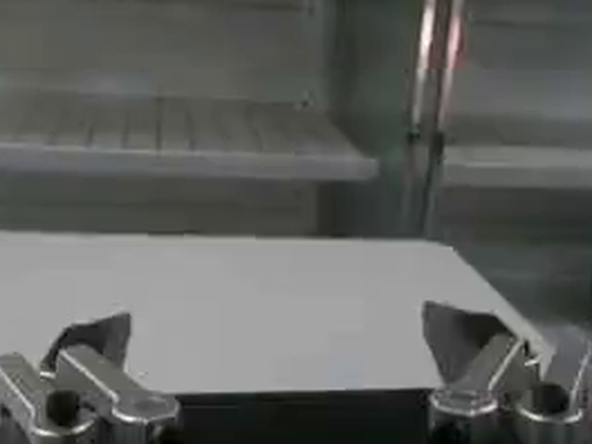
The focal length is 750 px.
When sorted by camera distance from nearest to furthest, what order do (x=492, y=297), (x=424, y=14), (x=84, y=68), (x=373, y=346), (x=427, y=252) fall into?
(x=373, y=346), (x=492, y=297), (x=427, y=252), (x=424, y=14), (x=84, y=68)

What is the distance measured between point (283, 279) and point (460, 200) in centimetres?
115.7

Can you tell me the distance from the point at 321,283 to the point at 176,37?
101.4 centimetres

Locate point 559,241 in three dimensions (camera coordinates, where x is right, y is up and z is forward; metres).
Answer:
(0.616, -0.042, 1.773)

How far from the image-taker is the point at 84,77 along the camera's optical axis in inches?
58.77

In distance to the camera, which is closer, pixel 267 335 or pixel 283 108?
pixel 267 335

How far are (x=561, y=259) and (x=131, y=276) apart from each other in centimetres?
141.6

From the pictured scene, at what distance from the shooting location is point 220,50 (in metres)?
1.520

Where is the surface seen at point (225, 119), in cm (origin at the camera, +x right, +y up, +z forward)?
(-13.7, 19.7, 142.2)

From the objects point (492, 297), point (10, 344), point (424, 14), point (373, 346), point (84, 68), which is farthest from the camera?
point (84, 68)

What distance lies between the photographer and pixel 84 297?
1.782 ft

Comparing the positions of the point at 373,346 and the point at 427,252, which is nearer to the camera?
the point at 373,346

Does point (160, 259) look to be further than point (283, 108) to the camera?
No

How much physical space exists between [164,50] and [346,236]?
1.737 feet

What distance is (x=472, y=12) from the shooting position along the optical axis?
159.6 cm

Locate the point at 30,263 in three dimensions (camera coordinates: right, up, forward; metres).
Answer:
(-0.213, -0.033, 0.588)

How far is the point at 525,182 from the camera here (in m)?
1.307

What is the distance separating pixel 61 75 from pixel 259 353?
115.4 cm

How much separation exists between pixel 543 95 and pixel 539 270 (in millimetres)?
409

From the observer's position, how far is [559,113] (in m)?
1.712

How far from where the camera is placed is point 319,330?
535 mm

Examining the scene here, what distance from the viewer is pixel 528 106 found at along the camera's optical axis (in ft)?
5.554

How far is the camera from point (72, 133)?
4.062 ft
